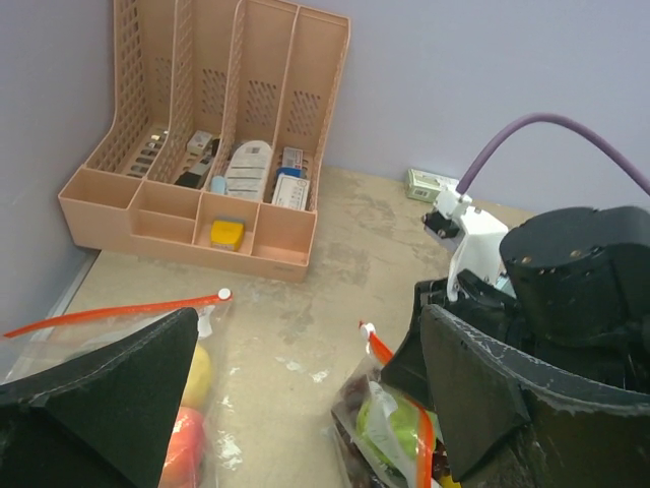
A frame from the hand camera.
What forward distance along the approach axis separates the fingertips from the yellow round fruit seen at (199, 378)?
(a) 9 centimetres
(b) 15 centimetres
a
left/right distance from the fingertips to the yellow round fruit seen at (199, 378)
(a) 13 centimetres right
(b) 13 centimetres left
b
